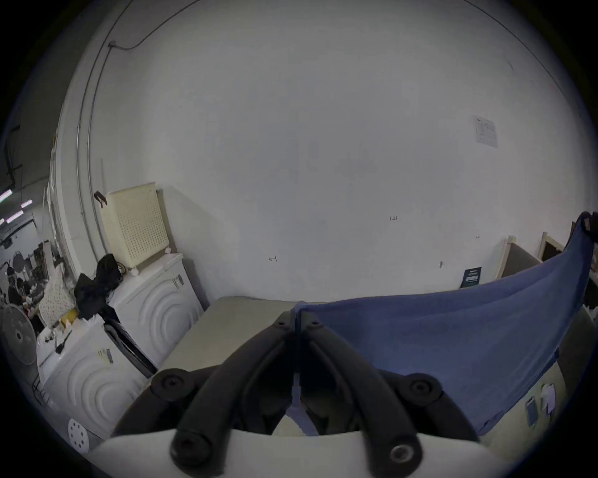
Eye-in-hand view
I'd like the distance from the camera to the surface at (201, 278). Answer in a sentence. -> The scene depth at the surface at (201, 278) is 45.1 in.
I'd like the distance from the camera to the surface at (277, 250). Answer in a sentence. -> The scene depth at the surface at (277, 250) is 37.2 in.
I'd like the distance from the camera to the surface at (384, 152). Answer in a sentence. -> The scene depth at the surface at (384, 152) is 26.6 in.
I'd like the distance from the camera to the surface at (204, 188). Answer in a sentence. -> The scene depth at the surface at (204, 188) is 35.0 in.
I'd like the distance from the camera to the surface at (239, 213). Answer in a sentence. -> The scene depth at the surface at (239, 213) is 35.6 in.
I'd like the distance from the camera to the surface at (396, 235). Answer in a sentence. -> The scene depth at the surface at (396, 235) is 31.5 in.
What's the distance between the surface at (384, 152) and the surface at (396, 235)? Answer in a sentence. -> From the surface at (384, 152) to the surface at (396, 235) it is 16.1 in.
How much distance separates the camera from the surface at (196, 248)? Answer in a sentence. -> Relative to the camera, the surface at (196, 248) sits at a depth of 41.6 in.
